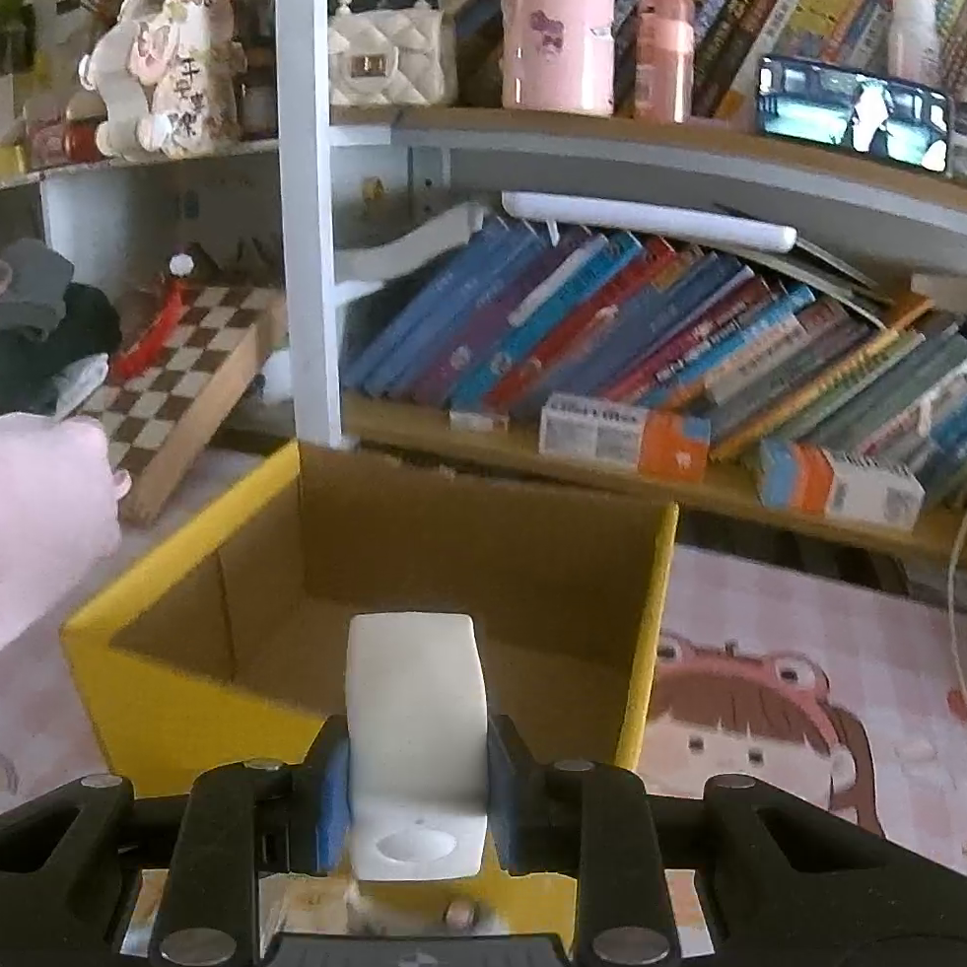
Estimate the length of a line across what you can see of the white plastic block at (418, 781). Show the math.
True size ≈ 5.5 cm
Endpoints: (415, 611), (420, 882)
Size in pixels = √((420 − 415)² + (882 − 611)²) = 271 px
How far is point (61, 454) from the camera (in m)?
0.194
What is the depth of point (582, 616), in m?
0.433
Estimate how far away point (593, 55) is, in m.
0.425
